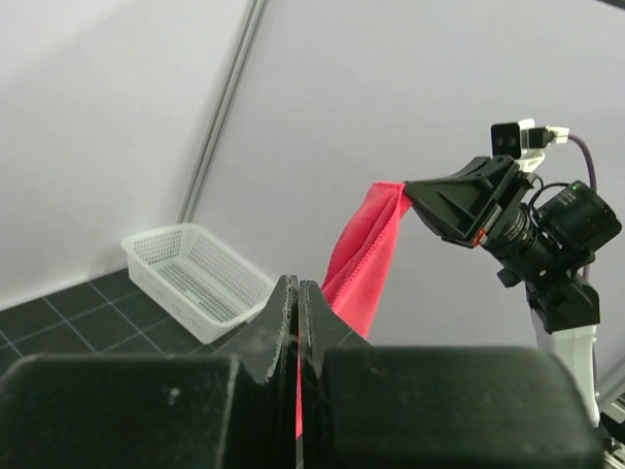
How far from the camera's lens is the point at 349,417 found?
0.032m

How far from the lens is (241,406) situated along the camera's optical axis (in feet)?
0.131

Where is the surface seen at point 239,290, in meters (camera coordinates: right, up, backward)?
(-0.200, -0.152, -1.105)

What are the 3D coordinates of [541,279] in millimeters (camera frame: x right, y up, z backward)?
(261, -52, -463)

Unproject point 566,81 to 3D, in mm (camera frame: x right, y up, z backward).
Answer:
(452, 271, -716)

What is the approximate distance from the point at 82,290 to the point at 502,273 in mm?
865

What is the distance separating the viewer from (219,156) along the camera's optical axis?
1069 millimetres

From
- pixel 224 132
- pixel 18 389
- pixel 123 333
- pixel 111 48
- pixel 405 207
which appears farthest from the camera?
pixel 224 132

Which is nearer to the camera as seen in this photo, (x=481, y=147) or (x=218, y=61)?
(x=481, y=147)

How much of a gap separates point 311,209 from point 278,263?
0.586ft

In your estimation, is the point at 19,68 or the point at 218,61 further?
the point at 218,61

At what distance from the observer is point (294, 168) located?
0.983m

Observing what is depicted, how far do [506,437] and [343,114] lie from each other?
0.917 metres

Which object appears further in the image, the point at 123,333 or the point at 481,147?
the point at 123,333

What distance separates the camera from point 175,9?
766 mm

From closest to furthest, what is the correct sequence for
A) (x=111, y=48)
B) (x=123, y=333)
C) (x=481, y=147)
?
(x=111, y=48) → (x=481, y=147) → (x=123, y=333)

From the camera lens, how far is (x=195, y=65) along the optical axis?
0.884m

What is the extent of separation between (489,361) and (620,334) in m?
0.962

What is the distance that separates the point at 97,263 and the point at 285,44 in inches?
26.92

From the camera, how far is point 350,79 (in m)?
0.877

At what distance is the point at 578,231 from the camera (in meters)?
0.428

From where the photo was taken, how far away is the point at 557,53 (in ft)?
2.339

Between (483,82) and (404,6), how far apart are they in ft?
0.721
